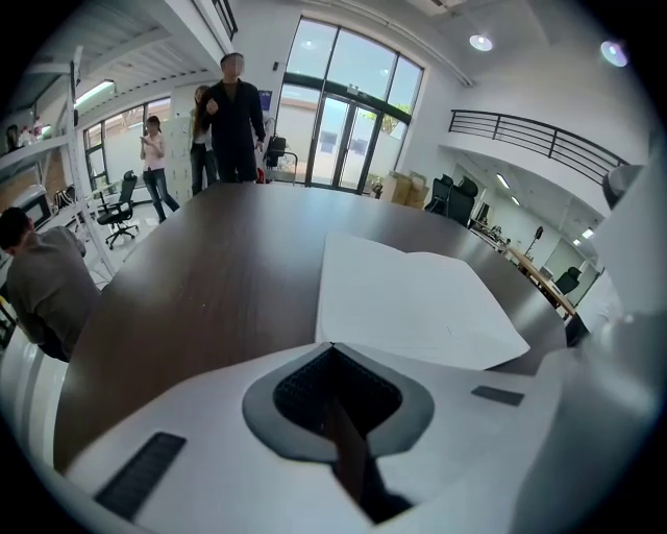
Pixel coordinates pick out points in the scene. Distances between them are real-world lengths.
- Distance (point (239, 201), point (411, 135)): 534.1 centimetres
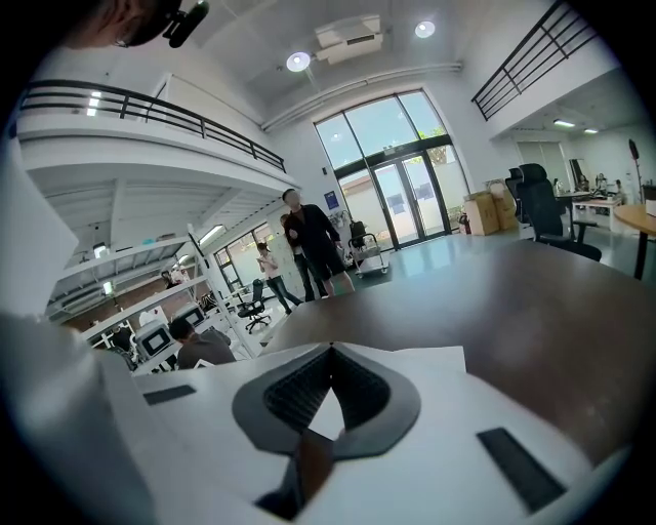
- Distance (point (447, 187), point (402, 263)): 274.2 centimetres
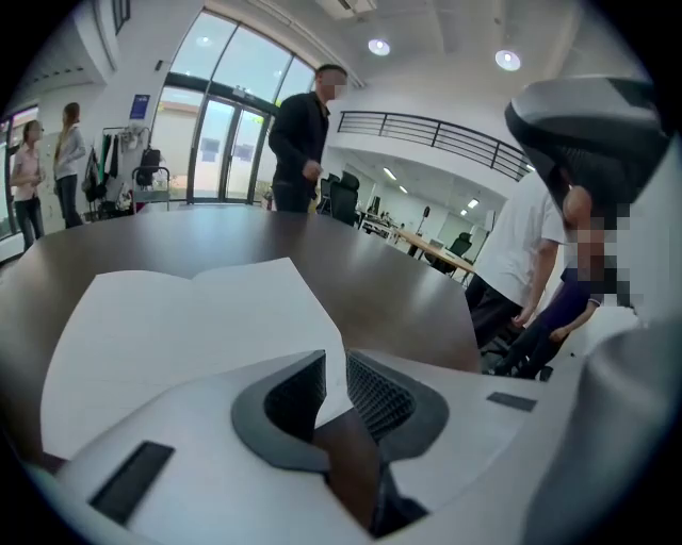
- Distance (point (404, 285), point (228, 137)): 470.1 centimetres
